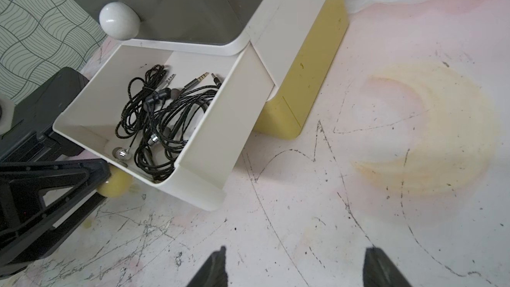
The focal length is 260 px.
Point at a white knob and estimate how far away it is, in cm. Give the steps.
Position in the image: (118, 18)
Opposite edges: (109, 35), (129, 7)
Apparent size = sqrt((129 - 109)^2 + (35 - 7)^2) = 34 px
Physical size: about 2.7 cm
Distance = focal length * physical size / apparent size = 260 * 2.7 / 34 = 20.6 cm
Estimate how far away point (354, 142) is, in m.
0.28
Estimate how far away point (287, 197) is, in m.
0.28
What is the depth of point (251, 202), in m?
0.29
